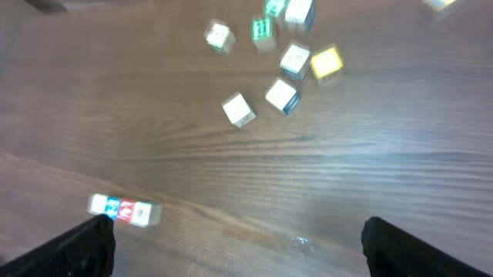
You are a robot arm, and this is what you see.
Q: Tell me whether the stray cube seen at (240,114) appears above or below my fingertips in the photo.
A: above
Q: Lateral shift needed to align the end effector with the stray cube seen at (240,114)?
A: left: 0.7 cm
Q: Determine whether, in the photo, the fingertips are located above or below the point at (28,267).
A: above
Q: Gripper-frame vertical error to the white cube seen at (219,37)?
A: up: 5.2 cm
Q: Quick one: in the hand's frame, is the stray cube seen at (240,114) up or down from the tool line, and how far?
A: down: 4.3 cm
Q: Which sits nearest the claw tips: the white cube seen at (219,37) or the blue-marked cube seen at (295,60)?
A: the blue-marked cube
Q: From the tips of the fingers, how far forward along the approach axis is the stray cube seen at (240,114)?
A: 25.4 cm
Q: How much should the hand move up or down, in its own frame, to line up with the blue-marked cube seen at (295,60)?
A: up: 2.7 cm
